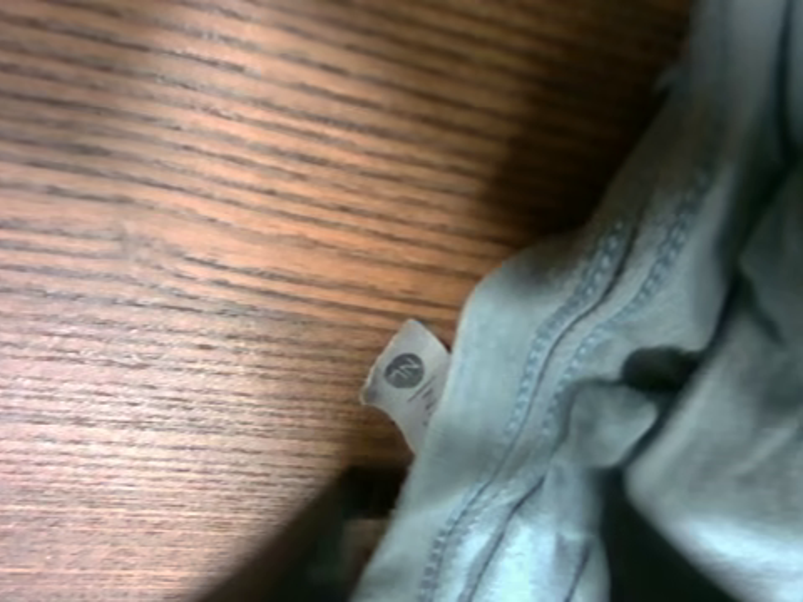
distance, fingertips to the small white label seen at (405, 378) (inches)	1.0
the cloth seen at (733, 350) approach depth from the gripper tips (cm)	0.5
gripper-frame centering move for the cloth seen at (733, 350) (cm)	right: 4.3, up: 2.6
